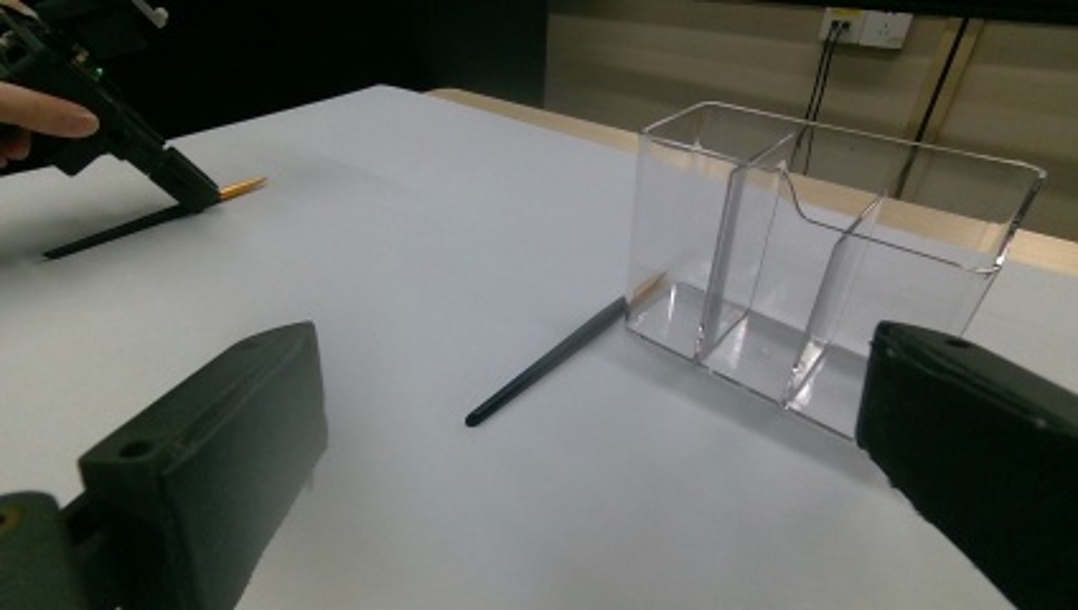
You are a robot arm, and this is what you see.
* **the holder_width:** 12.7 centimeters.
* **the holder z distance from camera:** 18.6 centimeters.
